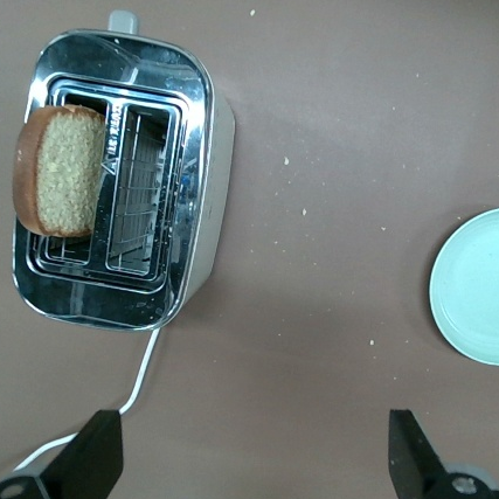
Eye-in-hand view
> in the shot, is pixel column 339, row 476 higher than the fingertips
No
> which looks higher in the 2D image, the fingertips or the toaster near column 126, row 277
The toaster near column 126, row 277
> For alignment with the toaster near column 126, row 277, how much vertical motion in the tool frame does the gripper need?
Up: 18 millimeters
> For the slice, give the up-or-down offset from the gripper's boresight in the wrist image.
Up: 130 millimeters
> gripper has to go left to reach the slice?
Yes
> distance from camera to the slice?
348 millimeters
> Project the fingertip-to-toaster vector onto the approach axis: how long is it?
223 millimeters
